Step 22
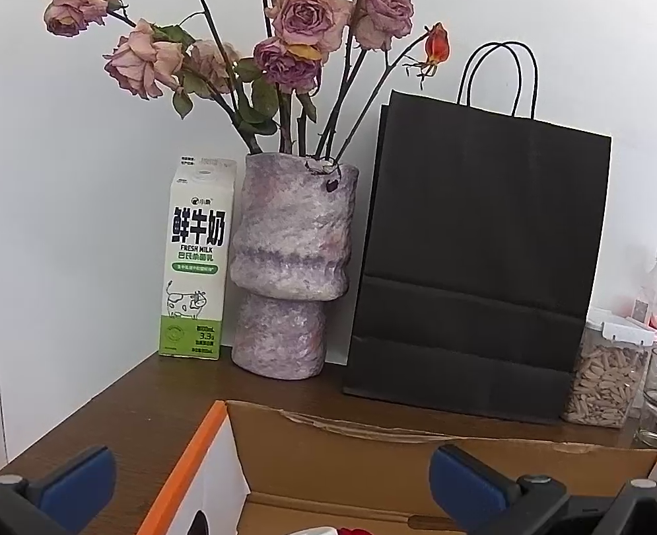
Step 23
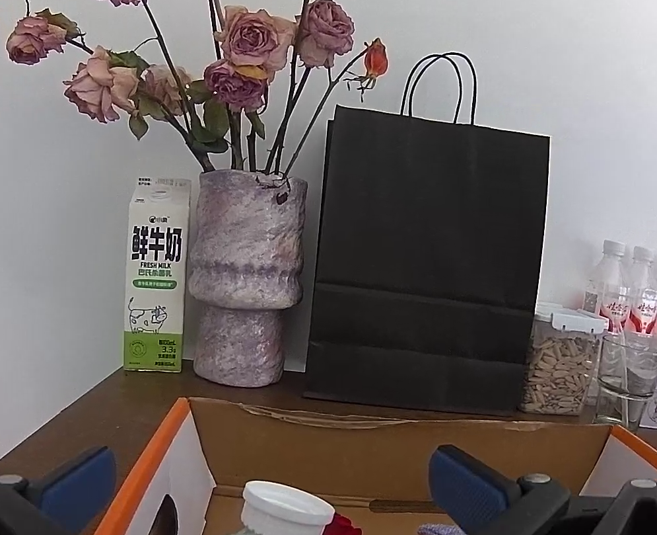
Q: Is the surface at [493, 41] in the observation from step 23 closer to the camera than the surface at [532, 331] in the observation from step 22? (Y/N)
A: N
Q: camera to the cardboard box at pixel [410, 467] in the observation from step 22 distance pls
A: 29.4cm
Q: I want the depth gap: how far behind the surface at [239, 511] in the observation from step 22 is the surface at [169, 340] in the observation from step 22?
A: 27.4cm
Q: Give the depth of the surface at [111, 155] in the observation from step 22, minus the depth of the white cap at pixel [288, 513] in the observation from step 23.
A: 45.0cm
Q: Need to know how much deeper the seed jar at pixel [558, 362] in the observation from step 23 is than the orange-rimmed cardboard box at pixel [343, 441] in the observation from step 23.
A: 23.1cm
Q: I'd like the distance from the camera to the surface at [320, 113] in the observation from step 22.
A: 51.7cm
